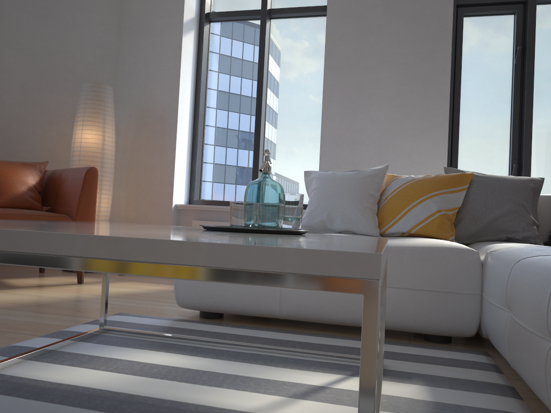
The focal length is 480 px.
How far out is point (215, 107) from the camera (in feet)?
15.4

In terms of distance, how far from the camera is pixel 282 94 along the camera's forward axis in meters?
4.54

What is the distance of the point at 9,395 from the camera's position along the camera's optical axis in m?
1.19

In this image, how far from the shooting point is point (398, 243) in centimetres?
205

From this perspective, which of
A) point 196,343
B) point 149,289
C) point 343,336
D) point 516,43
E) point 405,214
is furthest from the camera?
point 516,43

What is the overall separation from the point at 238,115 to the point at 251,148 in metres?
0.36

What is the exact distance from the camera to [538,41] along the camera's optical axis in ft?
13.2

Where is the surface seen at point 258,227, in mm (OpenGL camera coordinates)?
(-49, -60, -1345)

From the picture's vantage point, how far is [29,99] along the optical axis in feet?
13.4

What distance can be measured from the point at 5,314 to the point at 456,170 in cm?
246

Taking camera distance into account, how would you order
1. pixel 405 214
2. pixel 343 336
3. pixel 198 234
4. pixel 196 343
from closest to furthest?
pixel 198 234
pixel 196 343
pixel 343 336
pixel 405 214

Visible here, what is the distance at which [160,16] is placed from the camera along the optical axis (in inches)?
172

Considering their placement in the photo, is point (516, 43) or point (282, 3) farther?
point (282, 3)

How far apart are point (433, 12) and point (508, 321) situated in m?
3.04

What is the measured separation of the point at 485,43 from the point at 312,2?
1605mm

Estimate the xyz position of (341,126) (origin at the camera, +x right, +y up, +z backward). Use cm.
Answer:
(54, 66, -392)

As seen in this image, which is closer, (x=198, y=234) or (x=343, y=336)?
(x=198, y=234)

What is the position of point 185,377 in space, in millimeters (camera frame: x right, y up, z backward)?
(-263, -498, -1391)

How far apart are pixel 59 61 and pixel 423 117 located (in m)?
3.15

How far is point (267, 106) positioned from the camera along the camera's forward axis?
4.57m

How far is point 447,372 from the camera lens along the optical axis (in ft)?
5.17

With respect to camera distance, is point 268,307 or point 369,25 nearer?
point 268,307

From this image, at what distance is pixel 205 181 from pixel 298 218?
337 cm
